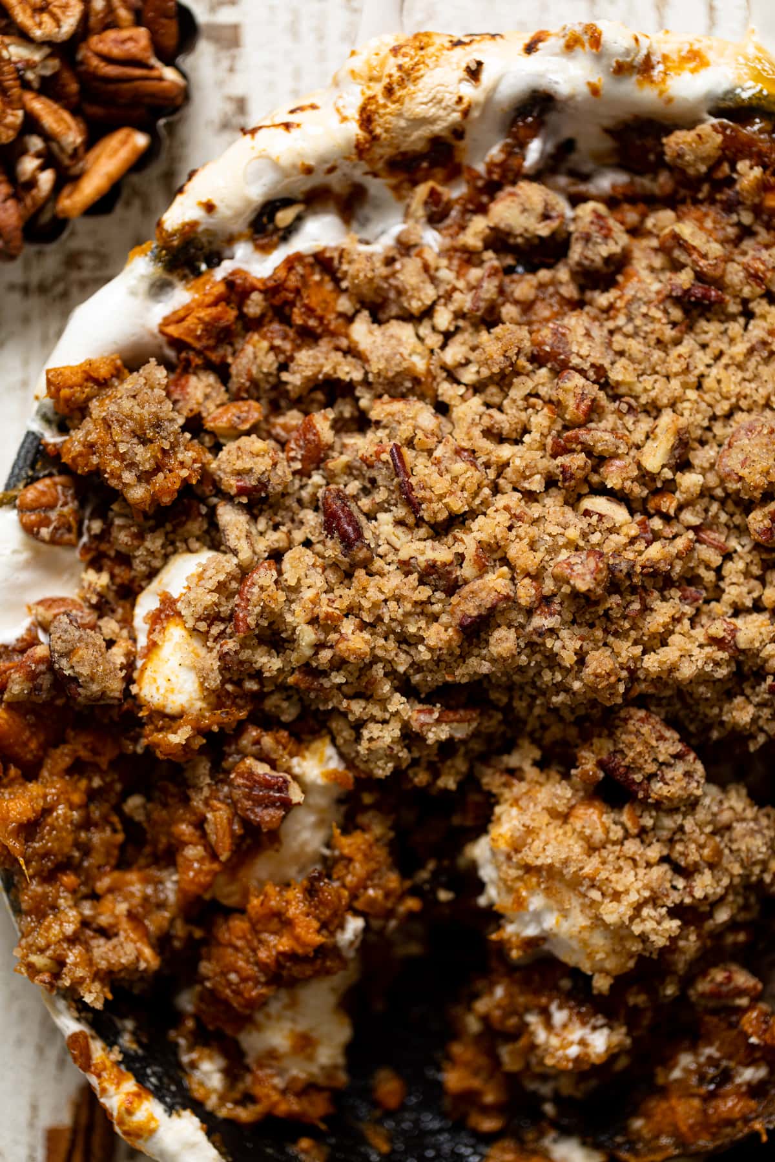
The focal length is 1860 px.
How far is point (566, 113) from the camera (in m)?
0.426
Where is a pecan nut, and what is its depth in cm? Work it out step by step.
Position in the image: (128, 70)
Edge pixels: (78, 49), (184, 94)
Size in the image = sqrt((184 - 78)^2 + (94 - 49)^2) = 115 px
Actual size: about 2.9 cm
Distance from the camera = focal length * actual size / size in the image = 1860 * 2.9 / 115 = 46.9 cm
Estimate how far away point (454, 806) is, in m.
0.453
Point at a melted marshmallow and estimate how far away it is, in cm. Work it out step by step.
Position in the image: (170, 644)
Edge pixels: (170, 714), (175, 553)
Size in the image = sqrt((175 - 170)^2 + (714 - 553)^2) = 161 px
Actual size: about 3.6 cm
Distance from the camera = focal length * actual size / size in the image = 1860 * 3.6 / 161 = 41.6 cm
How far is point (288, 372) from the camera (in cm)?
42.5
